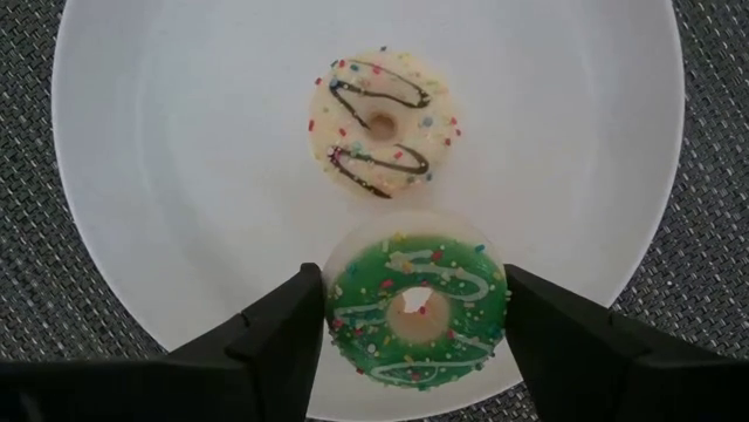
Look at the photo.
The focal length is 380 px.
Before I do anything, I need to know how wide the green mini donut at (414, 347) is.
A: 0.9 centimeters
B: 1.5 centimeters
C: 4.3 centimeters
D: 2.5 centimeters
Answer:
C
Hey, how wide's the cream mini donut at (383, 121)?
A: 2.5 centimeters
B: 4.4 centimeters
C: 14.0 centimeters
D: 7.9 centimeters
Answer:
B
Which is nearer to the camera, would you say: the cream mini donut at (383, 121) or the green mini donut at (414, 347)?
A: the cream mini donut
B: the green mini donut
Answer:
B
